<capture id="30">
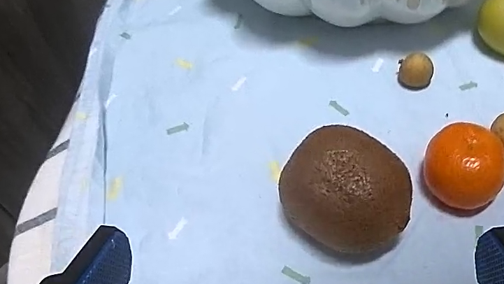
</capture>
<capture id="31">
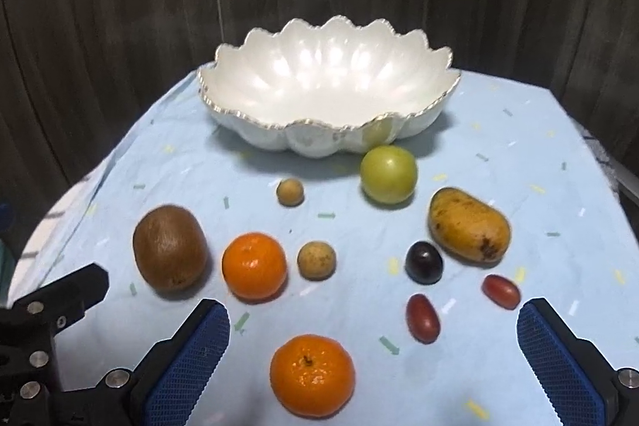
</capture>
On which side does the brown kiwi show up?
left

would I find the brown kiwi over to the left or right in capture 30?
right

